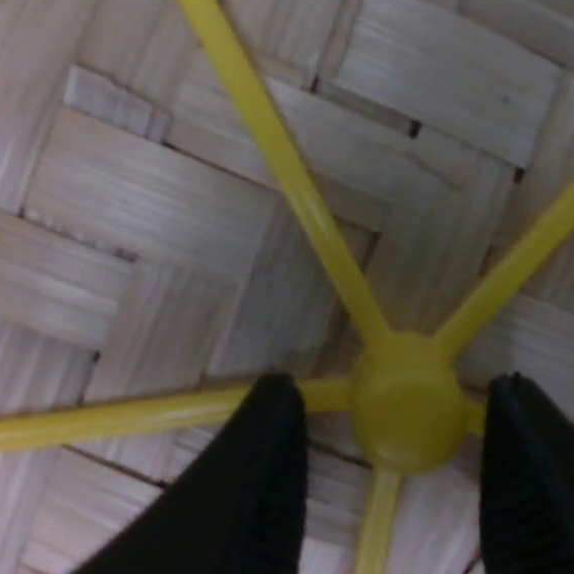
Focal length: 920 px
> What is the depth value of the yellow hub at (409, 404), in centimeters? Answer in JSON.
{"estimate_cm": 11.2}
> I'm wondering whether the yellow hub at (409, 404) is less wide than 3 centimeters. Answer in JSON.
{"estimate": true}
